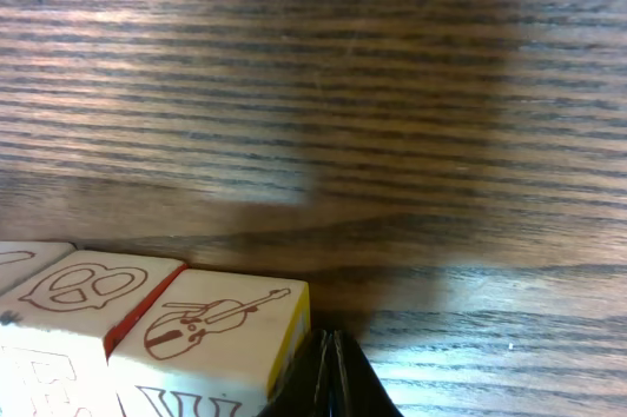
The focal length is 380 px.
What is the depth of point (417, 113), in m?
0.067
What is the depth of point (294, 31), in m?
0.065
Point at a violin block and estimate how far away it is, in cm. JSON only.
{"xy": [199, 359], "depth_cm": 6.9}
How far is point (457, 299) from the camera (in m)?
0.083
